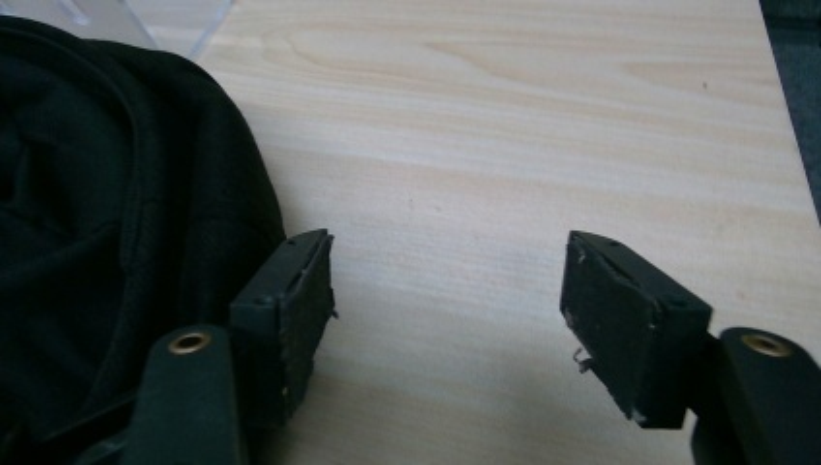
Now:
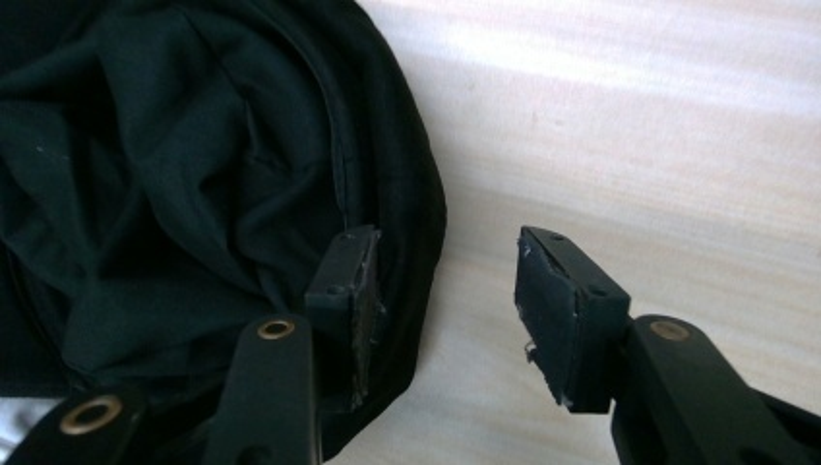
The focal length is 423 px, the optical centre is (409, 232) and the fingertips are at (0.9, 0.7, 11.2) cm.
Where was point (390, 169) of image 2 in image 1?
[204, 207]
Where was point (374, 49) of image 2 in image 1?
[216, 100]
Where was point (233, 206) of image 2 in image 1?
out of view
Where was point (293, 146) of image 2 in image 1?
[88, 211]
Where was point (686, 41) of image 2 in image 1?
[552, 135]
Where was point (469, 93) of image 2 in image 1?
[339, 183]
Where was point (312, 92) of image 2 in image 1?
[124, 137]
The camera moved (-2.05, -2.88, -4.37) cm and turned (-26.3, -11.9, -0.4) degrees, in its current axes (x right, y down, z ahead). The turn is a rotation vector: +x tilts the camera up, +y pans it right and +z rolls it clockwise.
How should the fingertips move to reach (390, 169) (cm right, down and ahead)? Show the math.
In image 1: (204, 207)
Lens distortion: small
With the camera's turn undone = (204, 207) rotated by (26.3, 11.9, 0.4) degrees = (285, 0)
Parallax in y = 0 - 169 = -169 px
Pixels from centre = 0 - 232 = -232 px
Depth = (focal length * move down - pixels from centre * move ahead) / parallax = (423 * (-2.88) - (-232) * (-4.37)) / (-169) = (-1218.24 - 1013.84) / (-169) = -2232.08 / (-169) = 13.2 cm
Right of the camera = (x - centre x) * depth / focal length = (390 - 409) * 13.2 / 423 = -0.6 cm
Down from the camera = (y - centre y) * depth / focal length = (169 - 232) * 13.2 / 423 = -2.0 cm
From the fingertips = (right, down, depth) - fingertips = (-0.6, -2.0, 13.2) - (0.9, 0.7, 11.2) = (-1.5, -2.7, 2.0) cm
Would closing now pinch that exact spot? no
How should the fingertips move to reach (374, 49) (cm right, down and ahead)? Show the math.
In image 1: (216, 100)
Lens distortion: small
With the camera's turn undone = (216, 100) rotated by (26.3, 11.9, 0.4) degrees = (277, -148)
Parallax in y = -148 - 49 = -197 px
Pixels from centre = -148 - 232 = -380 px
Depth = (focal length * move down - pixels from centre * move ahead) / parallax = (423 * (-2.88) - (-380) * (-4.37)) / (-197) = (-1218.24 - 1660.6) / (-197) = -2878.84 / (-197) = 14.6 cm
Right of the camera = (x - centre x) * depth / focal length = (374 - 409) * 14.6 / 423 = -1.2 cm
Down from the camera = (y - centre y) * depth / focal length = (49 - 232) * 14.6 / 423 = -6.3 cm
From the fingertips = (right, down, depth) - fingertips = (-1.2, -6.3, 14.6) - (0.9, 0.7, 11.2) = (-2.1, -7.0, 3.4) cm
Would closing now pinch that exact spot? no
